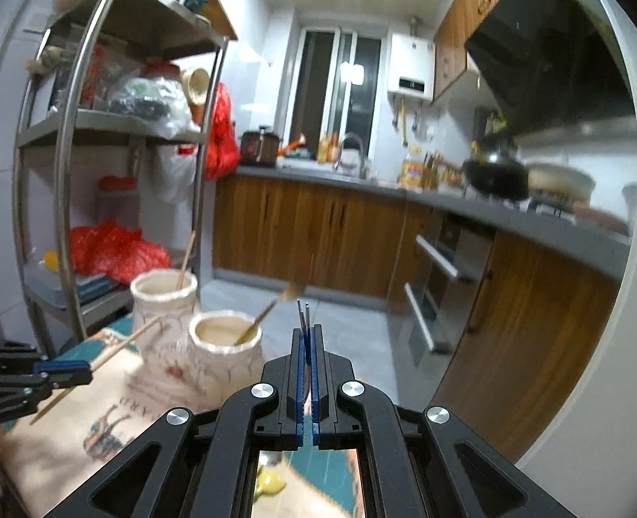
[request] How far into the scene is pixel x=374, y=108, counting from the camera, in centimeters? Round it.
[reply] 202 centimeters.
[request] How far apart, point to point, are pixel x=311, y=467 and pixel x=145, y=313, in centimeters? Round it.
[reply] Straight line: 24 centimeters.
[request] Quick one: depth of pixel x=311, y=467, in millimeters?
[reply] About 218 millimeters from the camera.
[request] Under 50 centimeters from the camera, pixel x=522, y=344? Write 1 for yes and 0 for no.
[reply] 1
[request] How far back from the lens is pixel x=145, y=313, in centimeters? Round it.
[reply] I'd say 25 centimeters.
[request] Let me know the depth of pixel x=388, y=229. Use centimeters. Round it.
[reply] Estimated at 159 centimeters.
